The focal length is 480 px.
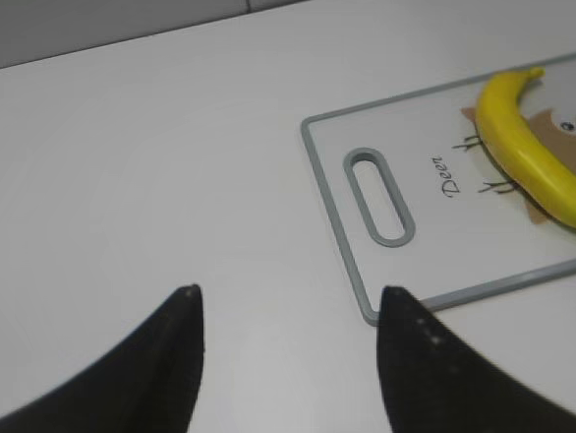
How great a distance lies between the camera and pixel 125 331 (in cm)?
39.9

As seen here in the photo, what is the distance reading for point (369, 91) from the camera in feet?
1.685

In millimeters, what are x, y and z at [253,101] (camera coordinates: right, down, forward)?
(-38, -125, 522)

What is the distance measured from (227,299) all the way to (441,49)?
1.189 ft

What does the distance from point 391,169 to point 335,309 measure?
0.144 meters

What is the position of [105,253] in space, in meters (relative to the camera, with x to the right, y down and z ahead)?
(-0.165, 0.033, 0.439)

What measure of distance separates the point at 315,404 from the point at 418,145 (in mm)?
253

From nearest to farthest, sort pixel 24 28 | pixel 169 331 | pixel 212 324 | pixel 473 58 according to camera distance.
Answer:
pixel 169 331
pixel 212 324
pixel 473 58
pixel 24 28

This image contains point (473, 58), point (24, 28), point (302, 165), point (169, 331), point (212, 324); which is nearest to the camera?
point (169, 331)

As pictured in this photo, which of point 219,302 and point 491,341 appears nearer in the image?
point 491,341

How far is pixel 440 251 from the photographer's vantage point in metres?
0.403

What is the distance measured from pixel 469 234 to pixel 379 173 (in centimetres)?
9.8

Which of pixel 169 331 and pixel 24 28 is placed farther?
pixel 24 28

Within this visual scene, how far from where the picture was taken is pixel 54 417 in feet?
0.221

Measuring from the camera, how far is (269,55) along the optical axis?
0.560m

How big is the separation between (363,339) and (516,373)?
10.9 centimetres

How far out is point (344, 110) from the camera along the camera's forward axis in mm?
493

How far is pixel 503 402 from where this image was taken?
0.072 meters

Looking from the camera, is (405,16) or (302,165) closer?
(302,165)

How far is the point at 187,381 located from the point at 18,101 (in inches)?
22.27

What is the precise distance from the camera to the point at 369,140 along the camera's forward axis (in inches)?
18.56

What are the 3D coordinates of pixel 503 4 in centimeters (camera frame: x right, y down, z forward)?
(25.4, -25.0, 56.7)

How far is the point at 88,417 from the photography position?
0.221ft
